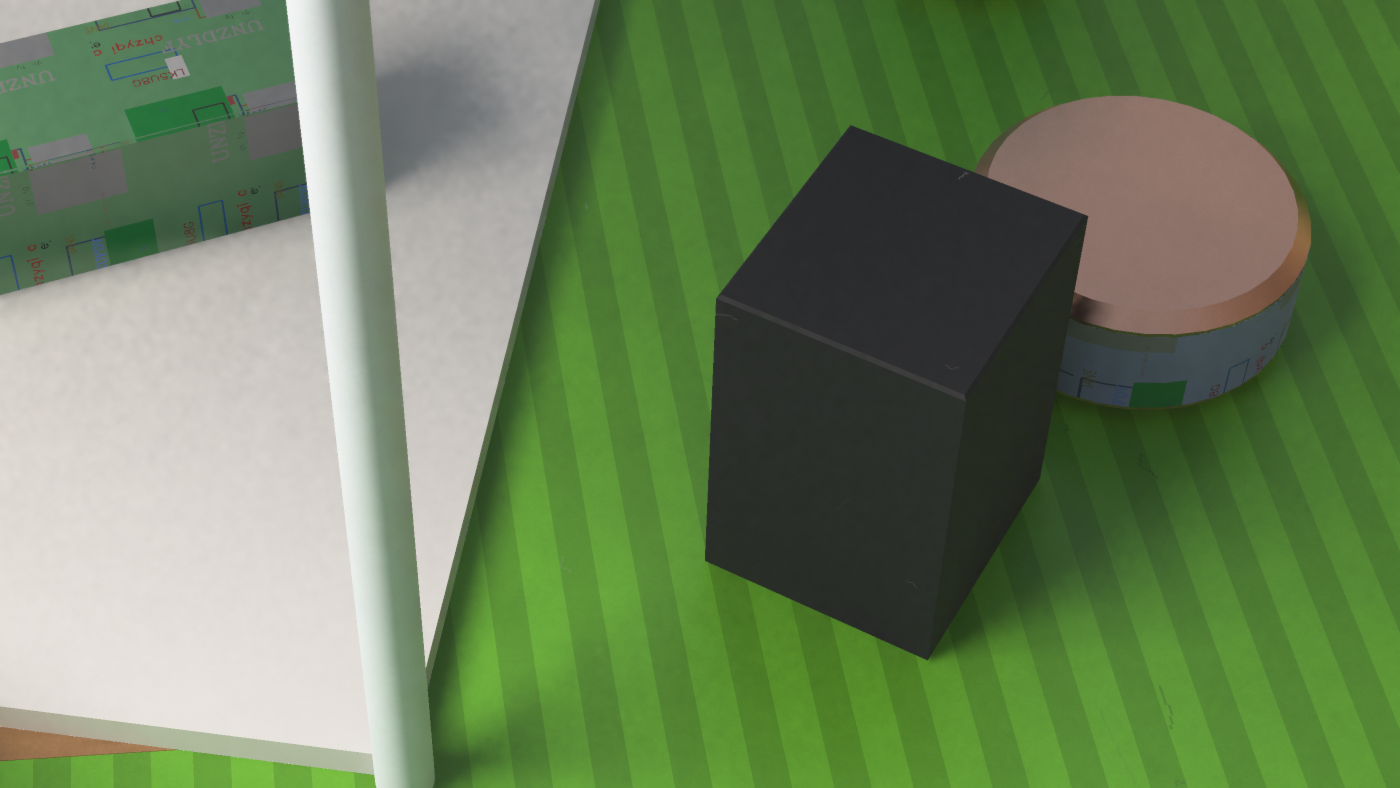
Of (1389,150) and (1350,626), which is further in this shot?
(1389,150)

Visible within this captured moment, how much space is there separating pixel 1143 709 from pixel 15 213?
0.964ft

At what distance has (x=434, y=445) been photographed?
637mm

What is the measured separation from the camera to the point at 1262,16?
2.510 ft

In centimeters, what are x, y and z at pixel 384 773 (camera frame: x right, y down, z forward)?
(-6.7, 8.1, 57.1)

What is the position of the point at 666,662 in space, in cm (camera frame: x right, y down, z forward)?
(-0.8, 6.1, 60.6)

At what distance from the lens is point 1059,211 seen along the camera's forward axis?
579 mm

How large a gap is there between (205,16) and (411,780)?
218 millimetres

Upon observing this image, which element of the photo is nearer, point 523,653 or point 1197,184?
point 523,653

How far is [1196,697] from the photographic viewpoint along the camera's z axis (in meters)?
0.60

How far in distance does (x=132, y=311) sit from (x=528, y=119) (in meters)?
0.12

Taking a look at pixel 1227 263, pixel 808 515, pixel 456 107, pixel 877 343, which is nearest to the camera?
pixel 877 343

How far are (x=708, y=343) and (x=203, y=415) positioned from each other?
0.415ft

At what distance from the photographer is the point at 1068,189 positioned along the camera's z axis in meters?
0.66

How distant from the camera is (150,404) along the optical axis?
2.111 ft

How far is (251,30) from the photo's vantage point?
67.6 cm

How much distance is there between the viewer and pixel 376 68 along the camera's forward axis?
72.8 centimetres

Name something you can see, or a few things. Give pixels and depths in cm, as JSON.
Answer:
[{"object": "can", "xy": [1163, 246], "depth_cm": 65.1}]
